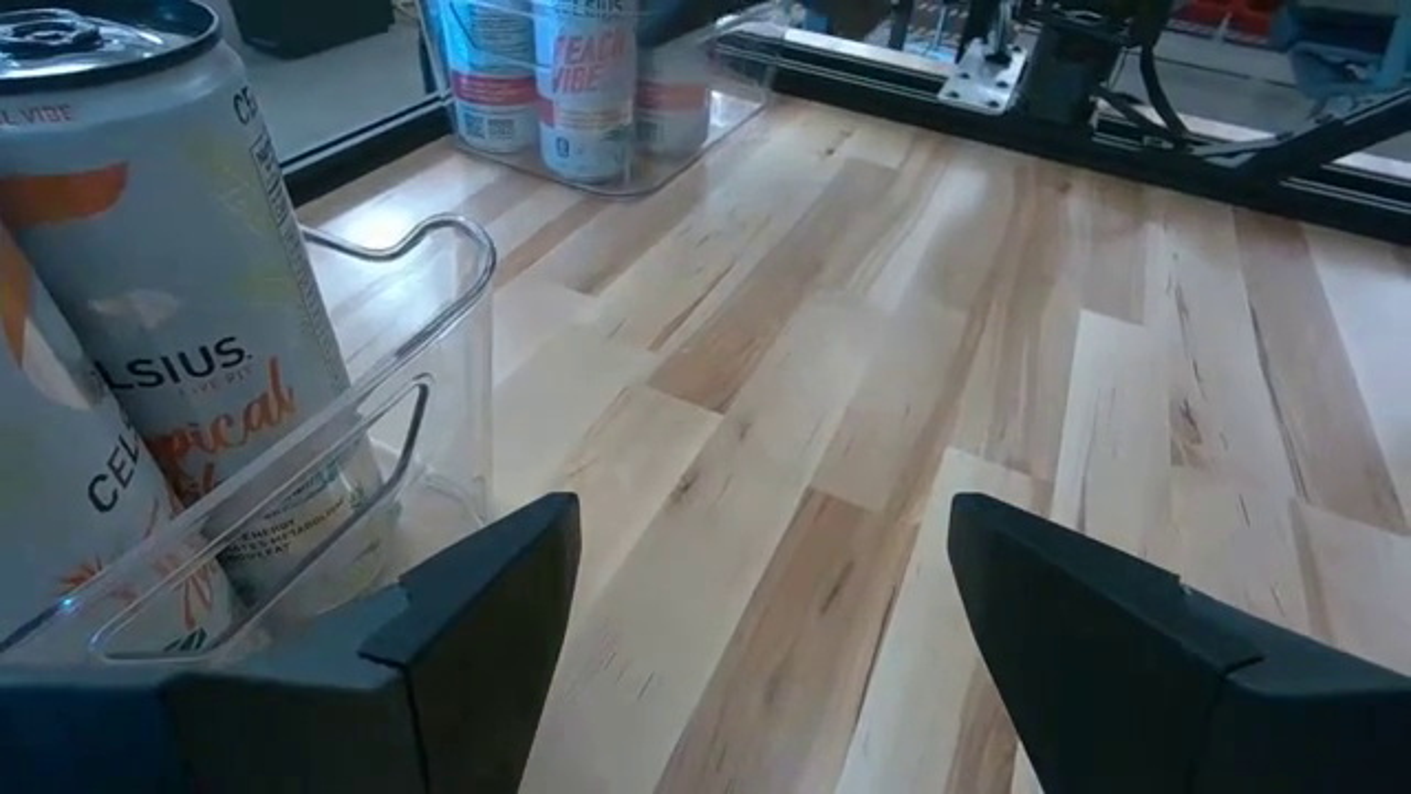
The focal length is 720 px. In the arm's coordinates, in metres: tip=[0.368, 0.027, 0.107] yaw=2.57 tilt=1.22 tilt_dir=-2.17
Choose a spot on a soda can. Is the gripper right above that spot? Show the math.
Soda can: at (84, 497)
Going straight down, the gripper lands: below the picture
Error right in the picture ≈ -0.126 m
Error up in the picture ≈ 0.019 m
Picture right, in the arm's axes = (cos(yaw), sin(yaw)) = (cos(2.57), sin(2.57)) = (-0.841, 0.541)
Picture up, in the arm's axes = (-sin(yaw), cos(yaw)) = (-0.541, -0.841)
Move = error right · picture right + error up · picture up = -0.126 · (-0.841, 0.541) + 0.019 · (-0.541, -0.841) = (0.096, -0.084) m
New position = tip + move = (0.368, 0.027) + (0.096, -0.084) = (0.464, -0.057) m
Length of the move = √(0.096² + (-0.084)²) = 0.128 m
Lined up (within 0.02 m)? 0.128 ≥ 0.02, so no
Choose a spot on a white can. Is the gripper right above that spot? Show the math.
White can: at (492, 58)
Going straight down, the gripper lands: below the picture
Error right in the picture ≈ -0.135 m
Error up in the picture ≈ 0.367 m
Picture right, in the arm's axes = (cos(yaw), sin(yaw)) = (cos(2.57), sin(2.57)) = (-0.841, 0.541)
Picture up, in the arm's axes = (-sin(yaw), cos(yaw)) = (-0.541, -0.841)
Move = error right · picture right + error up · picture up = -0.135 · (-0.841, 0.541) + 0.367 · (-0.541, -0.841) = (-0.085, -0.382) m
New position = tip + move = (0.368, 0.027) + (-0.085, -0.382) = (0.283, -0.355) m
Length of the move = √((-0.085)² + (-0.382)²) = 0.391 m
Lined up (within 0.02 m)? 0.391 ≥ 0.02, so no
